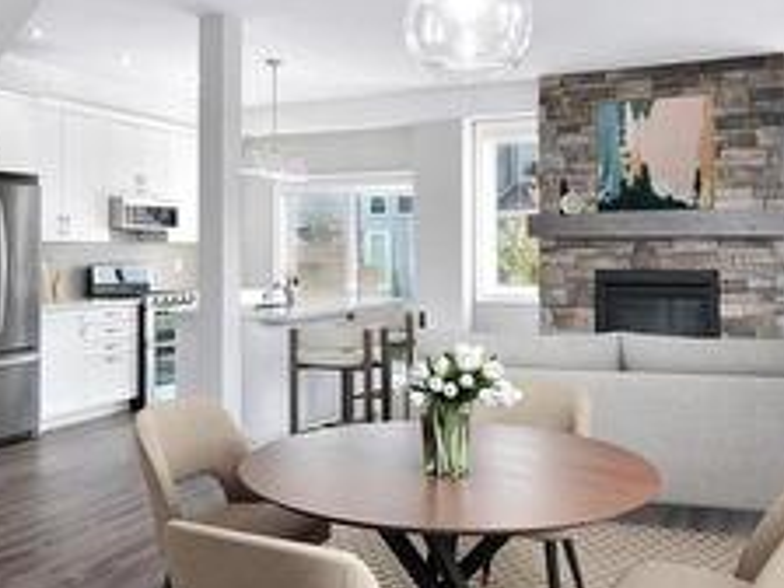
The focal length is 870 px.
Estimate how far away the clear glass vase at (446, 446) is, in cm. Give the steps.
Edge pixels: (445, 406), (445, 478)
Real span ≈ 19.3 cm
Span in pixels = 478 − 406 = 72 px
Distance = focal length × real span / span in pixels = 870 × 19.3 / 72 = 233.2 cm
